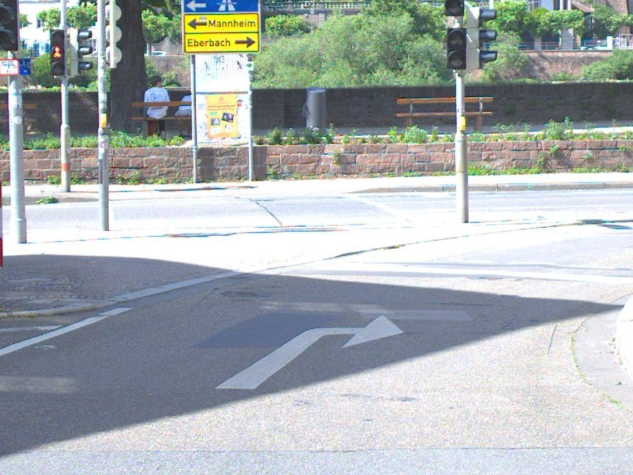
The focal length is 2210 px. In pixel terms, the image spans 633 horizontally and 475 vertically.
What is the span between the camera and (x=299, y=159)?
4285cm

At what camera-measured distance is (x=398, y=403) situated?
1312cm

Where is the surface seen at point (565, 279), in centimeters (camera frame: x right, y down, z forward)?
(252, 42, 2237)

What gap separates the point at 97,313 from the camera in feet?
60.4

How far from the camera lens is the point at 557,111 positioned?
53332 millimetres

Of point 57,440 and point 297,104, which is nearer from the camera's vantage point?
point 57,440

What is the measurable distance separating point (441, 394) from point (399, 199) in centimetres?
2156

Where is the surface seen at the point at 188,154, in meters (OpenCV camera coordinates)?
(-2.46, -1.59, 42.66)

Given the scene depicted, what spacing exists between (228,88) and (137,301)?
77.3 ft

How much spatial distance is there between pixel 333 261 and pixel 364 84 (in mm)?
28531

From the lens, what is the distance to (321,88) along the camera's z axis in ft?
171

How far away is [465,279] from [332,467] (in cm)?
1176

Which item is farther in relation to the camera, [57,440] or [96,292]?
[96,292]

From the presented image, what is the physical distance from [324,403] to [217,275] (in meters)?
9.37

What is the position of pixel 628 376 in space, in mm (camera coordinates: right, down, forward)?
(2047, 907, 14499)

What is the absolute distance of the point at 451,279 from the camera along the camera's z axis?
22148mm

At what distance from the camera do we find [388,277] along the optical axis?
22.5m

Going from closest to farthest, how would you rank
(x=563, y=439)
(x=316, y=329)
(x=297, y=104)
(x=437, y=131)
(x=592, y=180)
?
(x=563, y=439)
(x=316, y=329)
(x=592, y=180)
(x=437, y=131)
(x=297, y=104)

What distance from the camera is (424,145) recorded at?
43.2 metres

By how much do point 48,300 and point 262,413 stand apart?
6670 millimetres

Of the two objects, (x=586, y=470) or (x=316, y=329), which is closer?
(x=586, y=470)

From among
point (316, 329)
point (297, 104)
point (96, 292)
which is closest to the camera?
point (316, 329)

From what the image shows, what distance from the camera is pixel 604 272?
2325 cm
